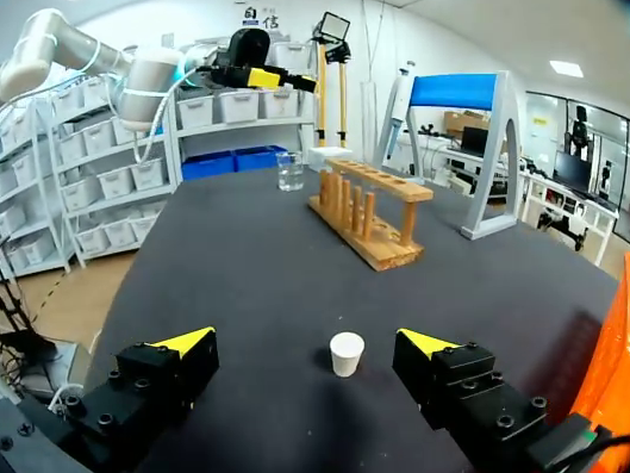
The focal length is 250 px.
depth to pixel 343,448: 10.2cm
pixel 224,205 vs pixel 292,313 farther: pixel 224,205
camera-to-pixel 486,198 distance: 30.8cm
